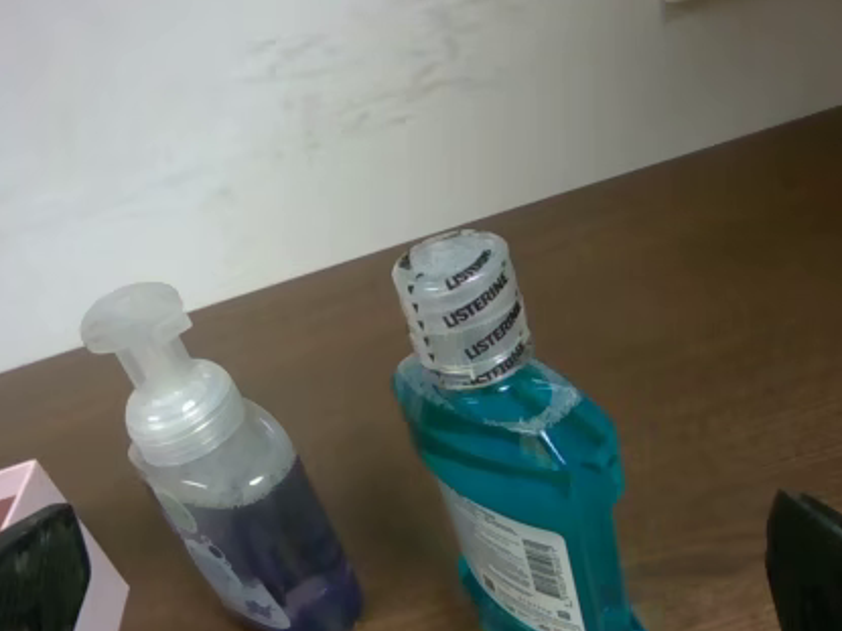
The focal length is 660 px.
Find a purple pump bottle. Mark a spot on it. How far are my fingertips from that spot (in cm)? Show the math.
Where the fingertips would meet: at (398, 539), depth: about 9.5 cm
Purple pump bottle: at (234, 494), depth: about 23.4 cm
Ahead = object depth - fingertip depth = 23.4 - 9.5 = 13.9 cm
Right of the fingertips: about -5.9 cm
Down from the fingertips: about 3.5 cm
Distance = sqrt(ahead^2 + right^2 + down^2) = sqrt(13.9^2 + (-5.9)^2 + 3.5^2) = 15.5 cm
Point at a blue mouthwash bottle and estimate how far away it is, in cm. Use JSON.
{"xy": [518, 483], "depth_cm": 17.4}
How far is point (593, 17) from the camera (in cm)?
56.5
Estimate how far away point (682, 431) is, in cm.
33.2
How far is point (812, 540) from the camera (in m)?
0.078
